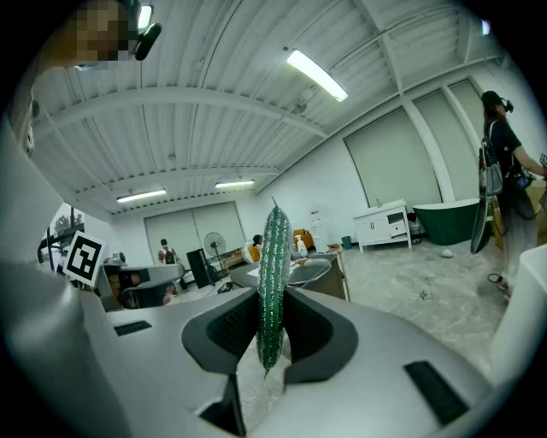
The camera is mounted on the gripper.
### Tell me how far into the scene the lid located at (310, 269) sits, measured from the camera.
Approximately 2.2ft.

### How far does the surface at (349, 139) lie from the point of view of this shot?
I'd estimate 8.3ft.

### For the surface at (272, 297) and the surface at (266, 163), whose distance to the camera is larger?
The surface at (266, 163) is further.

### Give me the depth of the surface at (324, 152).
Roughly 10.0ft.

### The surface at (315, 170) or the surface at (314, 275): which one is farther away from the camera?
The surface at (315, 170).

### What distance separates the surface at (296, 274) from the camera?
Estimated at 2.3ft.

